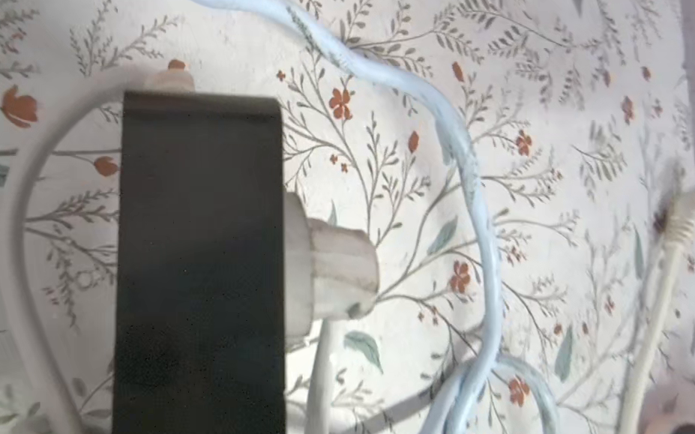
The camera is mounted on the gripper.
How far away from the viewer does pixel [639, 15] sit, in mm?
Estimated at 421 millimetres.
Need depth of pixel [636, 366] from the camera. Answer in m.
It's 0.387 metres away.
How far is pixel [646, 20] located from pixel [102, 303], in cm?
Around 40.9 centimetres.
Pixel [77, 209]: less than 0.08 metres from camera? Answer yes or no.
no
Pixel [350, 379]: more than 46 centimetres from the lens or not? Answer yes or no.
no
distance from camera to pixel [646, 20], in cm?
Roughly 42.8 centimetres.
